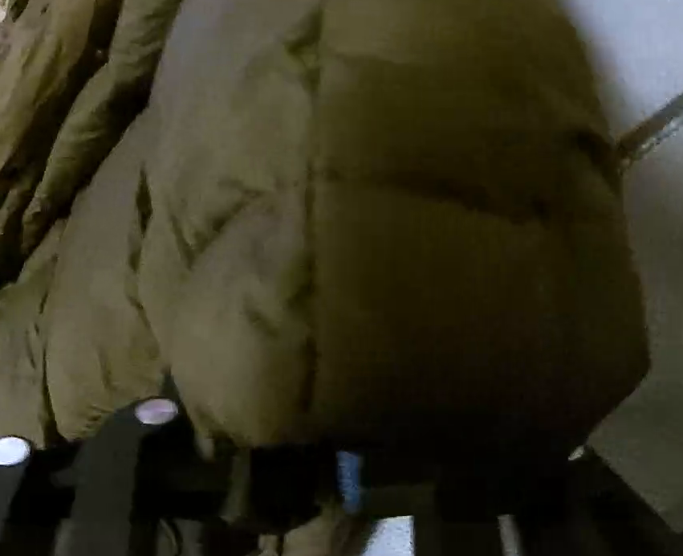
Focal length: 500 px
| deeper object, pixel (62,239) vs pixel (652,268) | Pixel (62,239) |
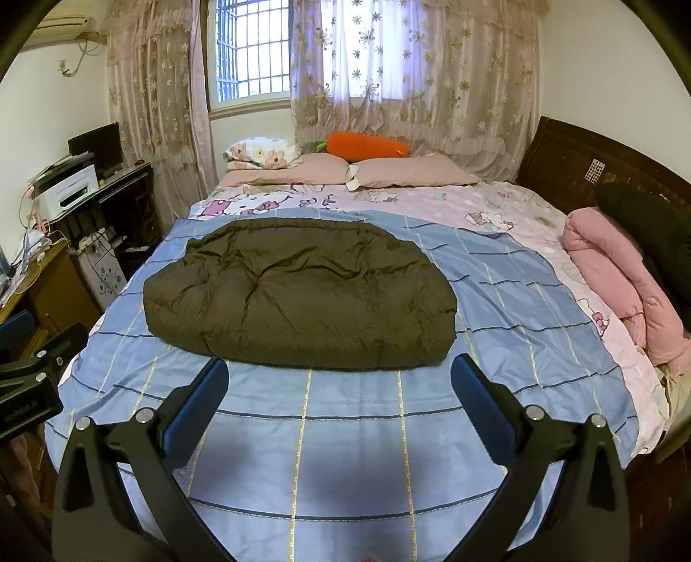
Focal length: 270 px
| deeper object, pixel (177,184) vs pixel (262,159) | Pixel (177,184) |
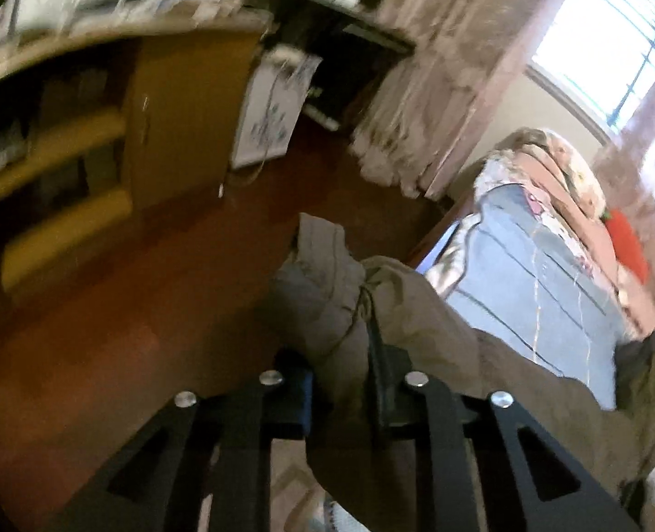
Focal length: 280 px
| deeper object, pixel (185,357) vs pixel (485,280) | Pixel (185,357) |
